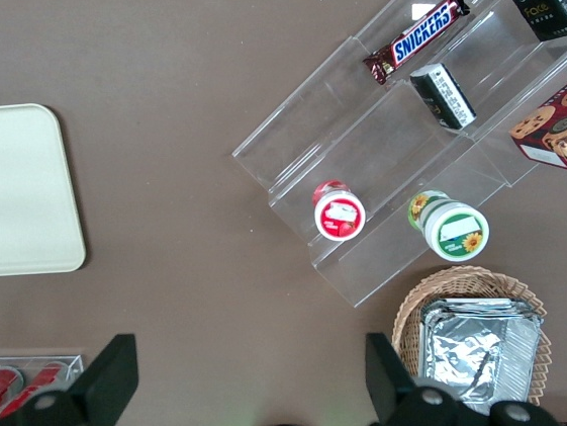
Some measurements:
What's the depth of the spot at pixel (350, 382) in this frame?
69.1 centimeters

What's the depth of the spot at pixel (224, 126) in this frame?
57.9 centimeters

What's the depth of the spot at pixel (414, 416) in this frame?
9.5 centimeters

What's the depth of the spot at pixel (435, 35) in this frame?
47.3 centimeters

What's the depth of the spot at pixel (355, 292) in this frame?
53.9 centimeters

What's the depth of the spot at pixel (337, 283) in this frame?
60.8 centimeters

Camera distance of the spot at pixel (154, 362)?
69.1 centimeters

